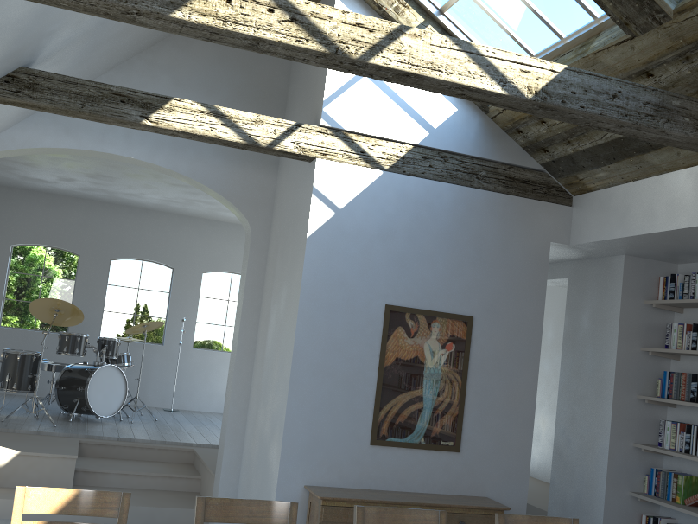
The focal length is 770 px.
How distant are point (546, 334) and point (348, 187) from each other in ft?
14.7

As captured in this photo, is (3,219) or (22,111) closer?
(22,111)

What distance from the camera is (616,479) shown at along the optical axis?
6.33 metres

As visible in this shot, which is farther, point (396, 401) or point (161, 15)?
point (396, 401)

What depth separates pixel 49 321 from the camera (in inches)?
349

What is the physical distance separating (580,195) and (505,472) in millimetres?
2293

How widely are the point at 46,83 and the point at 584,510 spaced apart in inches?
212

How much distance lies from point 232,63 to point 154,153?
42.8 inches

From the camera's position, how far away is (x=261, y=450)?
5.99 metres

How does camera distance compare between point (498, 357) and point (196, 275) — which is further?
point (196, 275)

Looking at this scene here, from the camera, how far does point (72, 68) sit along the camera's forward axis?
228 inches

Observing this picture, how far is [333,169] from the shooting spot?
5.71 m

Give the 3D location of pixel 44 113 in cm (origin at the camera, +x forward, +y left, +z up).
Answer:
(627, 252, 123)

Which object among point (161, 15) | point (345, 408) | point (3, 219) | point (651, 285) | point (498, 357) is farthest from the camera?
point (3, 219)

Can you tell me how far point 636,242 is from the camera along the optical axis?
5.87 metres

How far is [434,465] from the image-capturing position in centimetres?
581

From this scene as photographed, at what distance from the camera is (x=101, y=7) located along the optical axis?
3401mm

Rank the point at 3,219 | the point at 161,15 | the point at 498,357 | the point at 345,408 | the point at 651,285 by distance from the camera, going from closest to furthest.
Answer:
the point at 161,15
the point at 345,408
the point at 498,357
the point at 651,285
the point at 3,219

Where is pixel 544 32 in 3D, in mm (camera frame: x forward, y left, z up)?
(5419, -1362, 1598)

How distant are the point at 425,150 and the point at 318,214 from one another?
40.3 inches

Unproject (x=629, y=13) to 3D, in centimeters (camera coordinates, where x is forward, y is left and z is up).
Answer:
(439, -157, 140)

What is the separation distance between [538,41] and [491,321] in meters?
2.11

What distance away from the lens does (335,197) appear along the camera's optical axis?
18.7 feet
